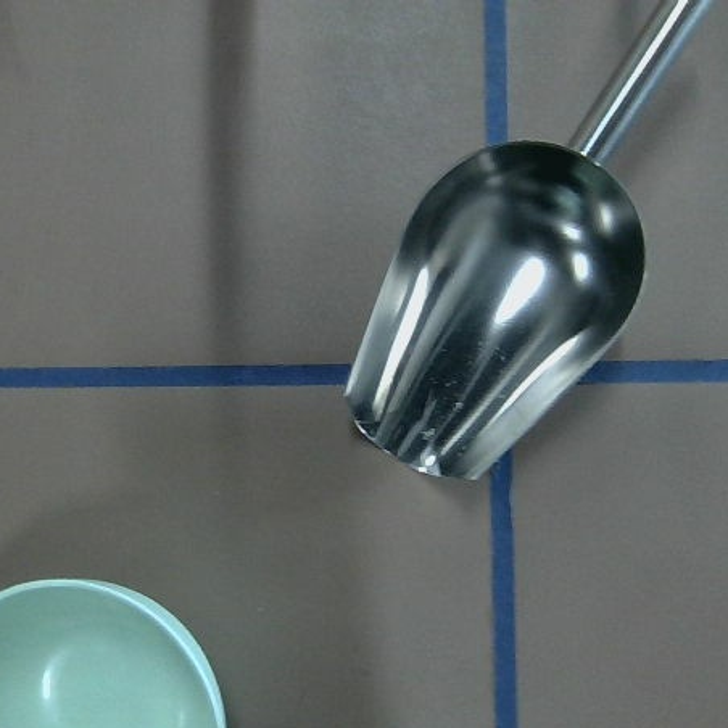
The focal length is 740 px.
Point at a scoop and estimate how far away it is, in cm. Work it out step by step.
Pixel: (512, 282)
Opposite edges: (445, 176), (643, 275)
Apparent size = √((643 - 445)² + (275 - 176)²) = 221 px
Actual size ≈ 8.9 cm
Depth = focal length × actual size / apparent size = 740 × 8.9 / 221 = 29.8 cm
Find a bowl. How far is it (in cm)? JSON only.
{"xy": [65, 675], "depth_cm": 36.1}
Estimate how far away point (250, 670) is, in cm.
35.5
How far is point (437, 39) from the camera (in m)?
0.354
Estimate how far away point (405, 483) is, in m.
0.348
